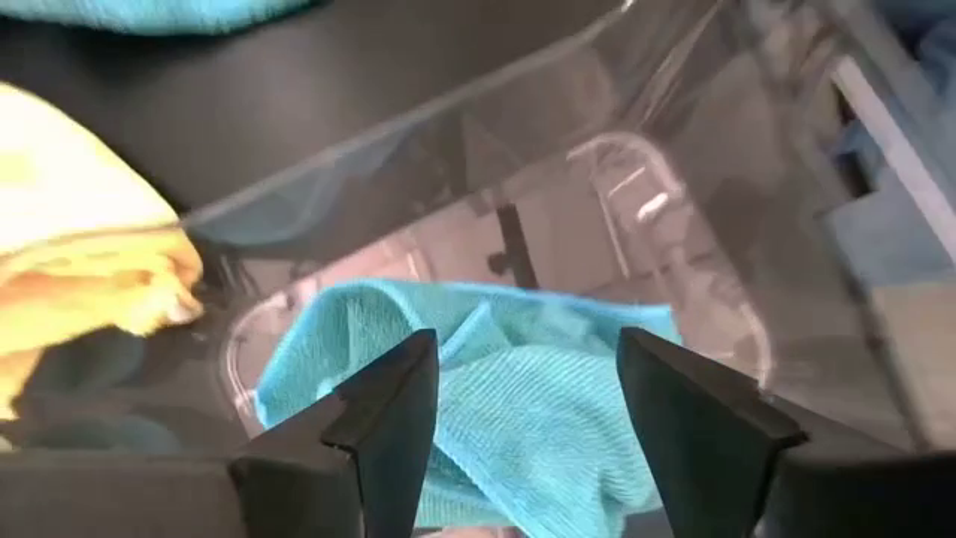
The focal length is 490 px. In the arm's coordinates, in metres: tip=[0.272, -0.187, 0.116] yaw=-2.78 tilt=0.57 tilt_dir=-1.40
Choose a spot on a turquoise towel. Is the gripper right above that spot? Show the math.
Turquoise towel: at (535, 462)
Going straight down, the gripper lands at: (488, 365)
Error right in the image ≈ 0.017 m
Error up in the image ≈ -0.034 m
Image right, in the arm's axes = (cos(yaw), sin(yaw)) = (cos(-2.78), sin(-2.78)) = (-0.935, -0.354)
Image up, in the arm's axes = (-sin(yaw), cos(yaw)) = (0.354, -0.935)
Move = error right · image right + error up · image up = 0.017 · (-0.935, -0.354) + (-0.034) · (0.354, -0.935) = (-0.028, 0.026) m
Target = tip + move = (0.272, -0.187) + (-0.028, 0.026) = (0.244, -0.161) m
Length of the move = √((-0.028)² + 0.026²) = 0.038 m
Lined up (within 0.02 m)? 0.038 ≥ 0.02, so no
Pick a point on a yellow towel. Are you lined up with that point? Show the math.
Yellow towel: at (100, 266)
Going straight down, the gripper lands at: (488, 365)
Error right in the image ≈ -0.141 m
Error up in the image ≈ 0.034 m
Image right, in the arm's axes = (cos(yaw), sin(yaw)) = (cos(-2.78), sin(-2.78)) = (-0.935, -0.354)
Image up, in the arm's axes = (-sin(yaw), cos(yaw)) = (0.354, -0.935)
Move = error right · image right + error up · image up = -0.141 · (-0.935, -0.354) + 0.034 · (0.354, -0.935) = (0.144, 0.018) m
Target = tip + move = (0.272, -0.187) + (0.144, 0.018) = (0.416, -0.169) m
Length of the move = √(0.144² + 0.018²) = 0.145 m
Lined up (within 0.02 m)? 0.145 ≥ 0.02, so no
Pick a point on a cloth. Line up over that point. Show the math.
Cloth: at (187, 21)
Going straight down, the gripper lands at: (488, 365)
Error right in the image ≈ -0.139 m
Error up in the image ≈ 0.161 m
Image right, in the arm's axes = (cos(yaw), sin(yaw)) = (cos(-2.78), sin(-2.78)) = (-0.935, -0.354)
Image up, in the arm's axes = (-sin(yaw), cos(yaw)) = (0.354, -0.935)
Move = error right · image right + error up · image up = -0.139 · (-0.935, -0.354) + 0.161 · (0.354, -0.935) = (0.187, -0.101) m
Target = tip + move = (0.272, -0.187) + (0.187, -0.101) = (0.459, -0.288) m
Length of the move = √(0.187² + (-0.101)²) = 0.213 m
Lined up already (within 0.02 m)? 0.213 ≥ 0.02, so no
